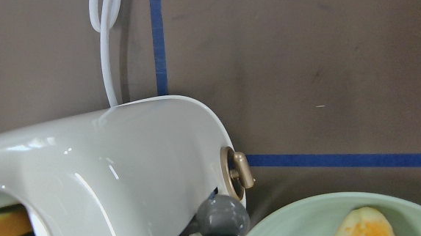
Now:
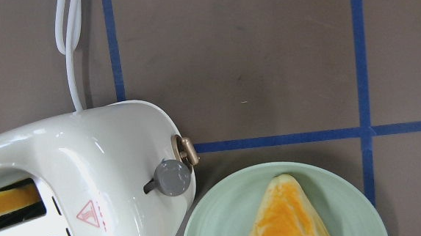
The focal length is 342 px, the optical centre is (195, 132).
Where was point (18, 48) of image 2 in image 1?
[49, 24]
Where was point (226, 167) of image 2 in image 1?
[288, 188]
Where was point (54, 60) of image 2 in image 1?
[89, 39]
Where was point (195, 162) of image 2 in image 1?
[248, 185]
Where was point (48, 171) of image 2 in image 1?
[43, 201]
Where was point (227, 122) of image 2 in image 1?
[295, 130]
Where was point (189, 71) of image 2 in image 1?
[250, 61]
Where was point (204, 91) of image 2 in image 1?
[268, 89]
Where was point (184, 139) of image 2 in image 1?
[237, 155]
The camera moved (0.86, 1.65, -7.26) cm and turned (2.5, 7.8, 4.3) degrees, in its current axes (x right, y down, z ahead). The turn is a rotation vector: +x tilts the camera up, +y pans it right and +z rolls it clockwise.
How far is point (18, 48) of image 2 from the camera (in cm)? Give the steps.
Match in image 1: (49, 24)
Lens distortion: small
Without the rotation = (49, 24) rotated by (-2.5, -7.8, -4.3) degrees = (-15, 47)
Shift in x = -15 - 18 = -33 px
Pixels from centre = -15 - 195 = -210 px
Depth = (focal length * move right - pixels from centre * move ahead) / shift = (342 * 0.86 - (-210) * (-7.26)) / (-33) = (294.12 - 1524.6) / (-33) = -1230.48 / (-33) = 37.3 cm
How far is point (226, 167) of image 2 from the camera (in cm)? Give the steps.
Match in image 1: (288, 188)
Lens distortion: small
Without the rotation = (288, 188) rotated by (-2.5, -7.8, -4.3) degrees = (244, 196)
Shift in y = 196 - 167 = 29 px
Pixels from centre = 196 - 132 = 64 px
Depth = (focal length * move down - pixels from centre * move ahead) / shift = (342 * 1.65 - 64 * (-7.26)) / 29 = (564.3 - (-464.64)) / 29 = 1028.94 / 29 = 35.5 cm
